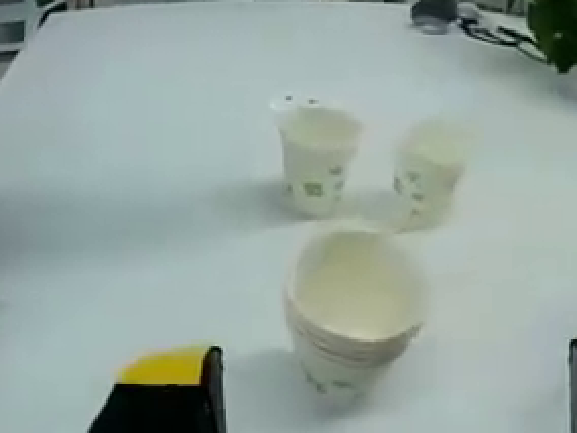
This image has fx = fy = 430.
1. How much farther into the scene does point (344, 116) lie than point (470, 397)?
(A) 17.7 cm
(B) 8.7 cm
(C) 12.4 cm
C
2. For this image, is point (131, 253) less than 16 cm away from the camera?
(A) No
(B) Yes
A
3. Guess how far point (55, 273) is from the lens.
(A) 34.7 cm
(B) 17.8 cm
A
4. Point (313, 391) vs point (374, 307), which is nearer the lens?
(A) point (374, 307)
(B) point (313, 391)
A
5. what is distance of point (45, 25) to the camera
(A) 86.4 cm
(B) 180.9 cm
A
